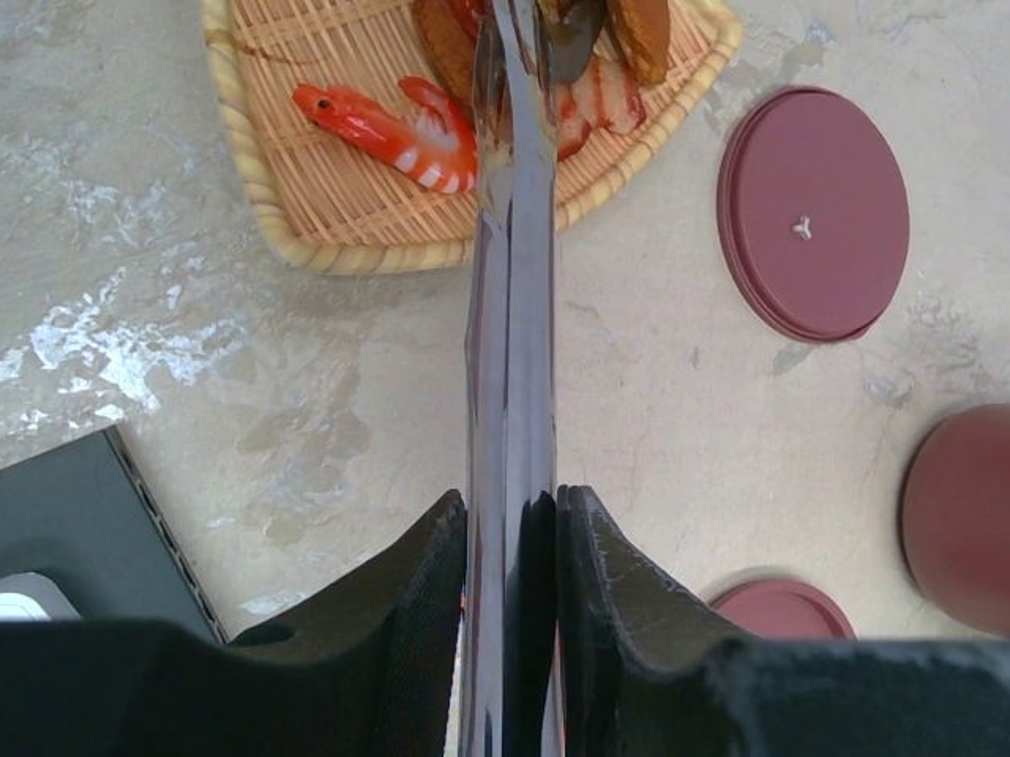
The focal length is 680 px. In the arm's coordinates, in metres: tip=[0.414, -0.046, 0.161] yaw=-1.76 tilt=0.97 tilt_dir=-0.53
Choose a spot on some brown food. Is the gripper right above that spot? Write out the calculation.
Brown food: at (638, 32)
Where the gripper would land: (522, 494)
Error right in the image ≈ 0.094 m
Error up in the image ≈ 0.180 m
Image right, in the arm's axes = (cos(yaw), sin(yaw)) = (cos(-1.76), sin(-1.76)) = (-0.188, -0.982)
Image up, in the arm's axes = (-sin(yaw), cos(yaw)) = (0.982, -0.188)
Move = error right * image right + error up * image up = 0.094 * (-0.188, -0.982) + 0.180 * (0.982, -0.188) = (0.159, -0.126) m
Goal = tip + move = (0.414, -0.046) + (0.159, -0.126) = (0.573, -0.172) m
Distance to move = sqrt(0.159^2 + (-0.126)^2) = 0.203 m
Lined up (within 0.02 m)? 0.203 >= 0.02, so no
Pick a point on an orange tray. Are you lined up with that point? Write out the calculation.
Orange tray: at (258, 175)
Where the gripper would land: (522, 494)
Error right in the image ≈ -0.052 m
Error up in the image ≈ 0.095 m
Image right, in the arm's axes = (cos(yaw), sin(yaw)) = (cos(-1.76), sin(-1.76)) = (-0.188, -0.982)
Image up, in the arm's axes = (-sin(yaw), cos(yaw)) = (0.982, -0.188)
Move = error right * image right + error up * image up = -0.052 * (-0.188, -0.982) + 0.095 * (0.982, -0.188) = (0.103, 0.033) m
Goal = tip + move = (0.414, -0.046) + (0.103, 0.033) = (0.517, -0.013) m
Distance to move = sqrt(0.103^2 + 0.033^2) = 0.108 m
Lined up (within 0.02 m)? 0.108 >= 0.02, so no
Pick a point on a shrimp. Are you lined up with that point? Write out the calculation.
Shrimp: at (385, 128)
Where the gripper would land: (522, 494)
Error right in the image ≈ -0.009 m
Error up in the image ≈ 0.122 m
Image right, in the arm's axes = (cos(yaw), sin(yaw)) = (cos(-1.76), sin(-1.76)) = (-0.188, -0.982)
Image up, in the arm's axes = (-sin(yaw), cos(yaw)) = (0.982, -0.188)
Move = error right * image right + error up * image up = -0.009 * (-0.188, -0.982) + 0.122 * (0.982, -0.188) = (0.121, -0.014) m
Goal = tip + move = (0.414, -0.046) + (0.121, -0.014) = (0.535, -0.060) m
Distance to move = sqrt(0.121^2 + (-0.014)^2) = 0.122 m
Lined up (within 0.02 m)? 0.122 >= 0.02, so no
